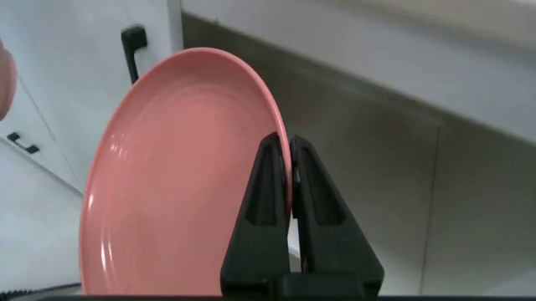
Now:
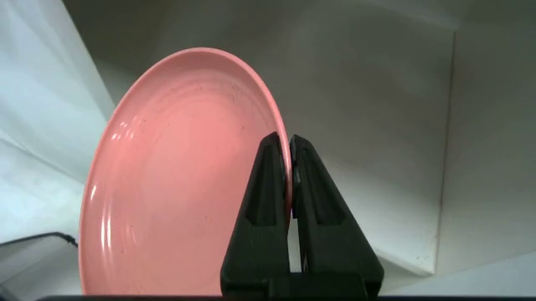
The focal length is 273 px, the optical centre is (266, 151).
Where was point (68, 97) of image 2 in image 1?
hidden
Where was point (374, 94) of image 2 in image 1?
[374, 178]
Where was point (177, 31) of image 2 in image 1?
hidden
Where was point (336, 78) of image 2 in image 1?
[345, 162]
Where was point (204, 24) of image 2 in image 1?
hidden
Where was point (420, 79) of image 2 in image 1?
[410, 167]
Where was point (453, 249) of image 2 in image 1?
out of view
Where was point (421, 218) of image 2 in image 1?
[407, 282]
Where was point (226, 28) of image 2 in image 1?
hidden
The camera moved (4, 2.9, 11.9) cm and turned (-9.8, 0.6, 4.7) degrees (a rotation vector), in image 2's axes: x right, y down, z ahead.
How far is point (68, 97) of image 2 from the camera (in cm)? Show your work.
Match in image 1: hidden, so can't triangulate
Depth by eye ≈ 27.6 cm
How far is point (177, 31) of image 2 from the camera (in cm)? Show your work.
Match in image 1: hidden, so can't triangulate
Depth by eye ≈ 45.4 cm
